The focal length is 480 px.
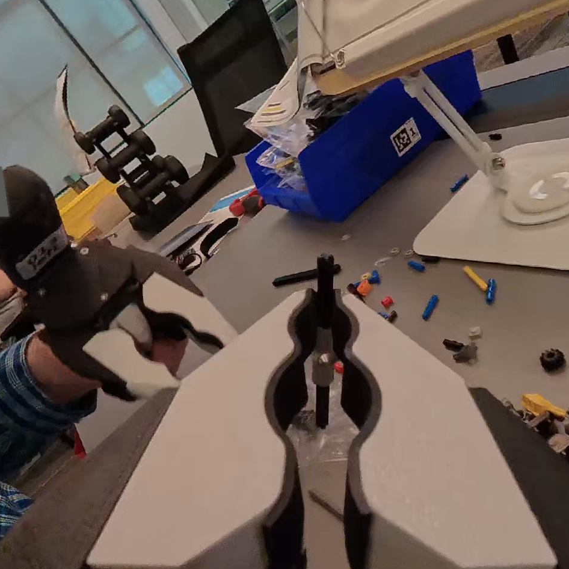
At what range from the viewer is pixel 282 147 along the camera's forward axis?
68.4cm

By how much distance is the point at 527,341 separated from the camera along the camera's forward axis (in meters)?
0.297

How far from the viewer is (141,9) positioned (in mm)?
5279

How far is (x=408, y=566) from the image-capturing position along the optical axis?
6.3cm

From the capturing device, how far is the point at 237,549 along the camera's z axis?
0.209 feet

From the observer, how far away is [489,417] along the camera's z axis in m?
0.083

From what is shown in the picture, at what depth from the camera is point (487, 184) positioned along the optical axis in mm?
474

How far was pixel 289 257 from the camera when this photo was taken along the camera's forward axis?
645mm
